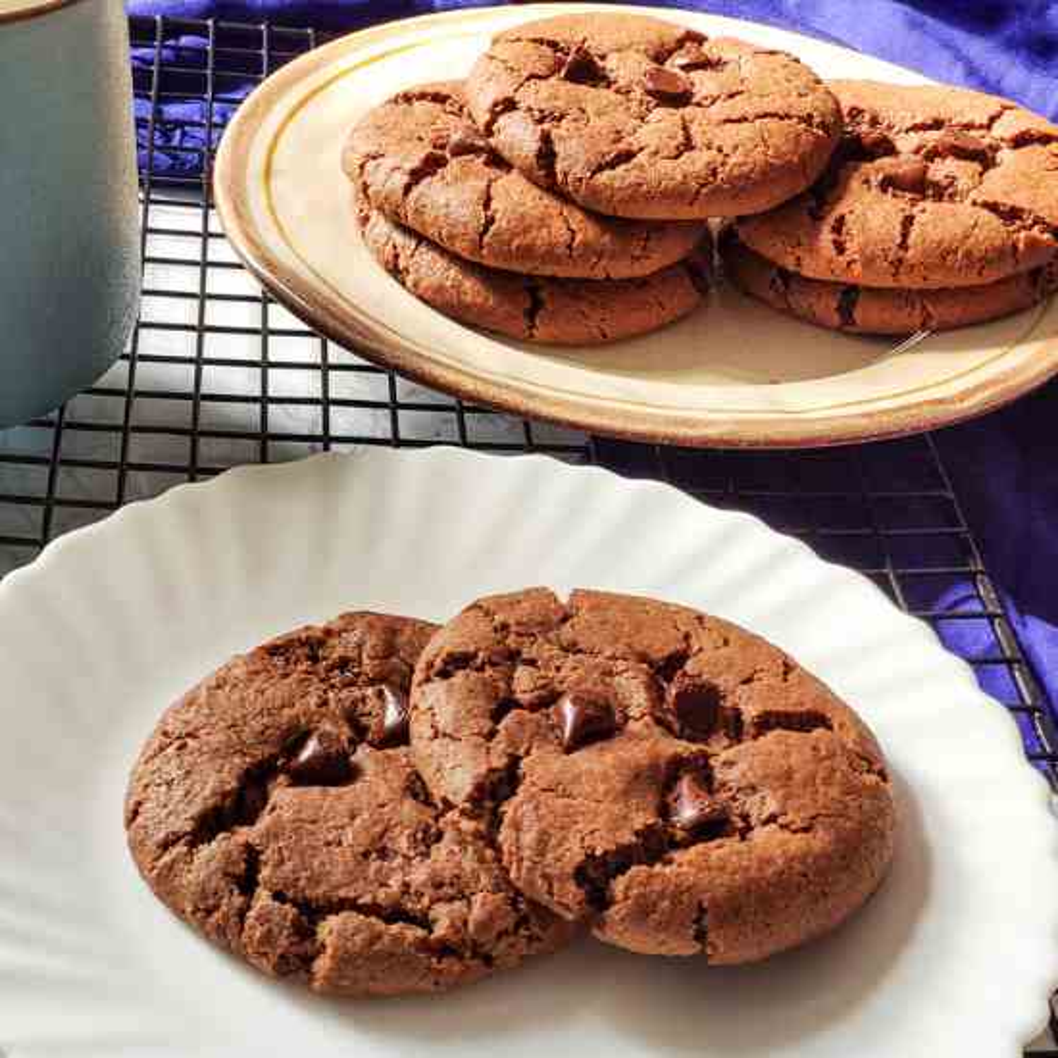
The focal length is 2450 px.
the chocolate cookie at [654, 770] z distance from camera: 37 cm.
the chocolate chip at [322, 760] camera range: 38 cm.
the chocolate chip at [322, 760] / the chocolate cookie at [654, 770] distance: 5 cm.
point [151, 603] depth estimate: 42 cm.
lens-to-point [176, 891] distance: 37 cm.
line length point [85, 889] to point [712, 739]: 10 cm.
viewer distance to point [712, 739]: 39 cm.
